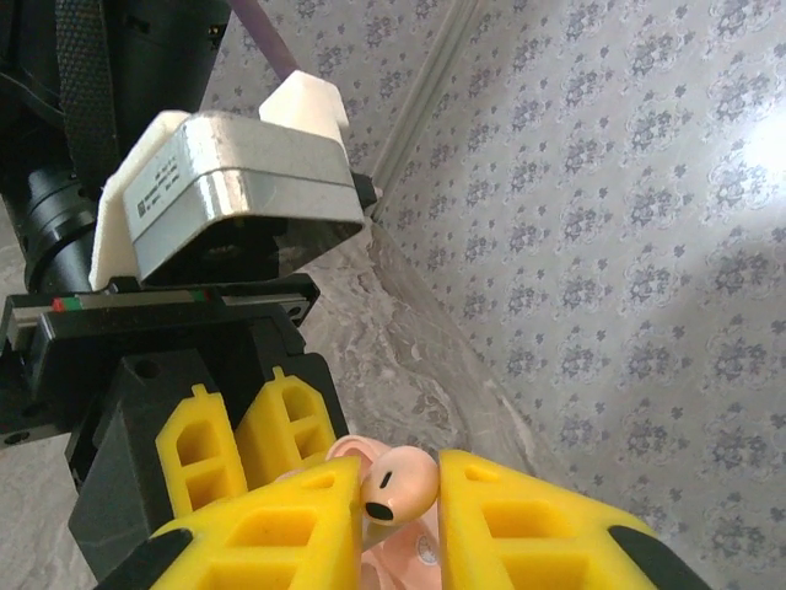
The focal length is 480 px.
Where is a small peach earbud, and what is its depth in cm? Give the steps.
Position in the image: (399, 488)
Opposite edges: (373, 464), (409, 521)
Size in the image = sqrt((409 - 373)^2 + (521 - 464)^2) = 67 px
Physical size: about 1.2 cm
Distance from the camera = focal length * physical size / size in the image = 480 * 1.2 / 67 = 8.6 cm
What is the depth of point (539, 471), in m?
0.567
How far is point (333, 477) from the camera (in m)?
0.080
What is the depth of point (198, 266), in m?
0.109
